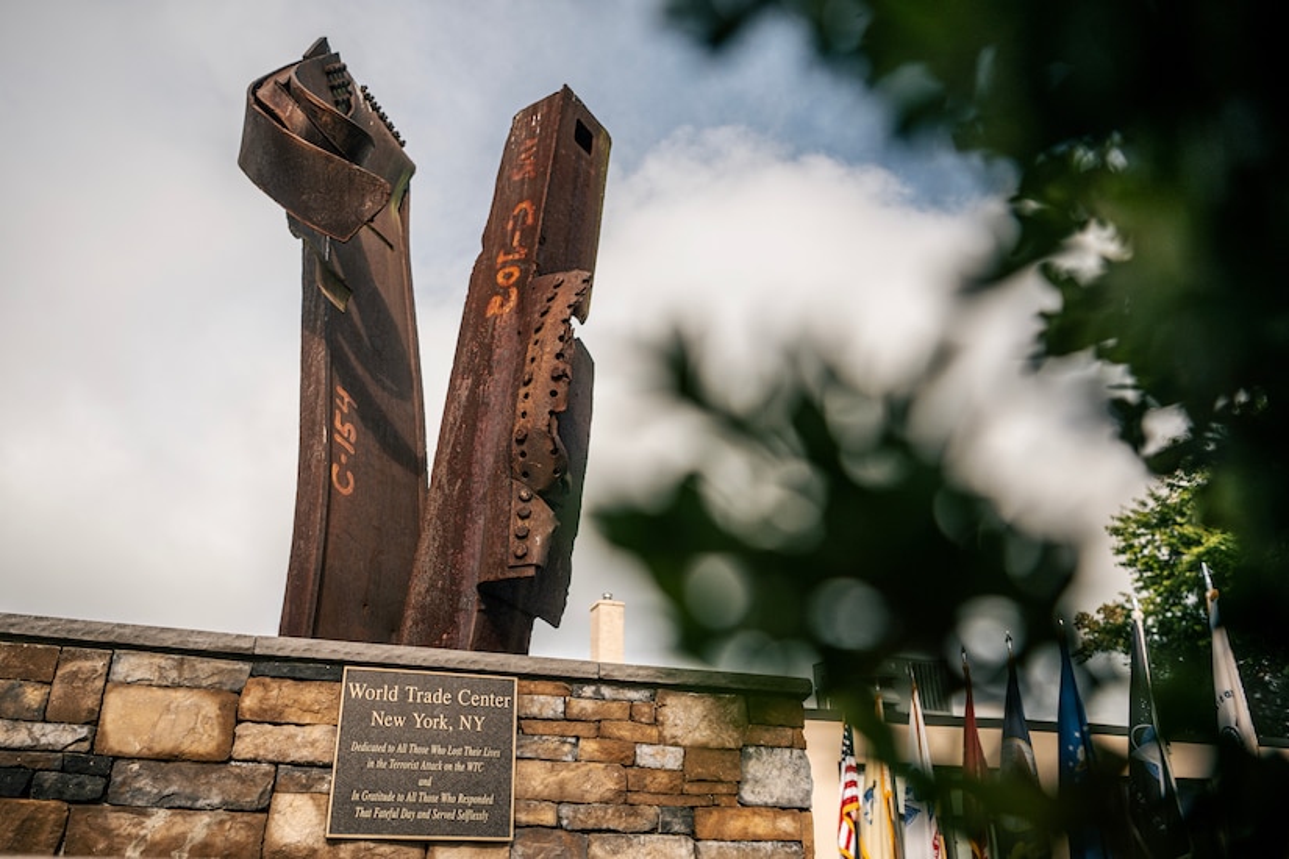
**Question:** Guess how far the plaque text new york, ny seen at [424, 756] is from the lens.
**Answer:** Approximately 4.319 metres

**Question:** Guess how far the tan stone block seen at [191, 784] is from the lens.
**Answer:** Approximately 4.078 metres

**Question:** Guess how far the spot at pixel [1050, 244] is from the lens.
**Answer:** Approximately 2.134 metres

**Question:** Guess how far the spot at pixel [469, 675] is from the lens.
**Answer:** Approximately 4.436 metres

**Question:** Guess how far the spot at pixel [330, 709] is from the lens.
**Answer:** Approximately 4.268 metres

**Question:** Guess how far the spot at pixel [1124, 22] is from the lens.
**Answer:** Approximately 2.087 metres

